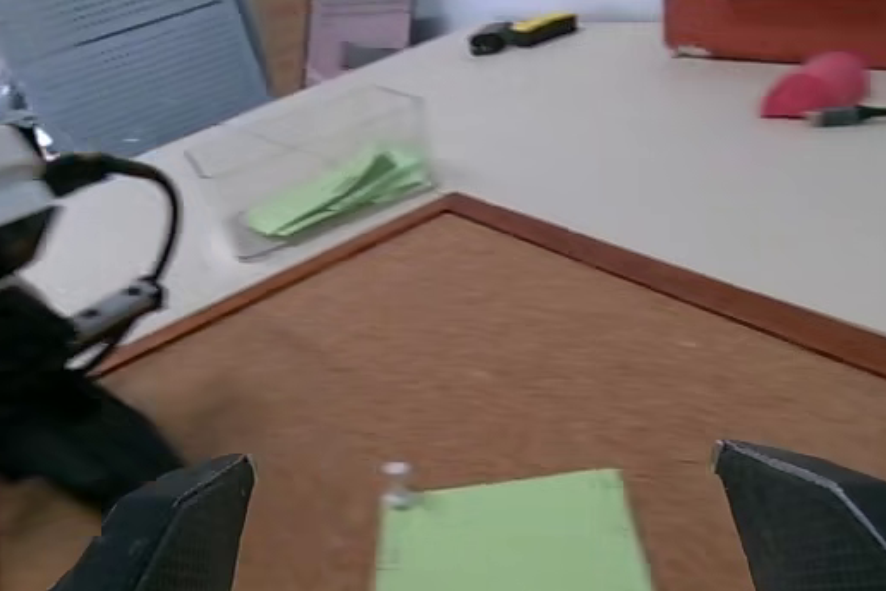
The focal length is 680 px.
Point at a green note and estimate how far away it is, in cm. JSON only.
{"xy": [524, 554], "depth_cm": 18.3}
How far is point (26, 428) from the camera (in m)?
0.212
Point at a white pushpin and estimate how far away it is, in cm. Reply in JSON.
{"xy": [399, 497], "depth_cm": 20.5}
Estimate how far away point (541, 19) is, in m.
0.712
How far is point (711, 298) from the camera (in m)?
0.256
